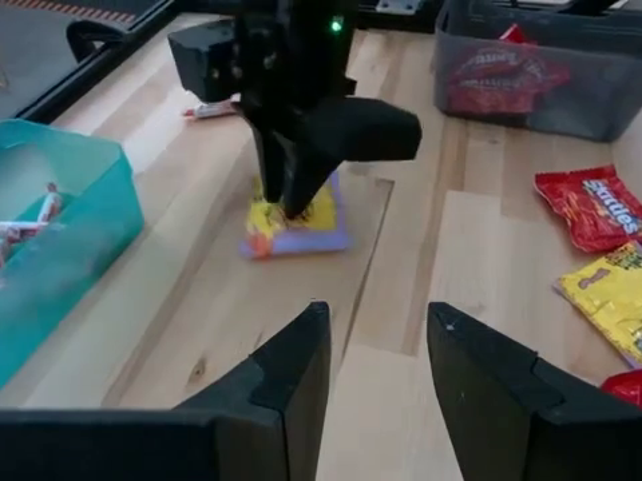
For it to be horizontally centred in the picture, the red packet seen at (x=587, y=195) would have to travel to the left.
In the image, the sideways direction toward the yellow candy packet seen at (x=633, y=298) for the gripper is right.
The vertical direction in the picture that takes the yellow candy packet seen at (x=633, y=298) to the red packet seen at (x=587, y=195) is up.
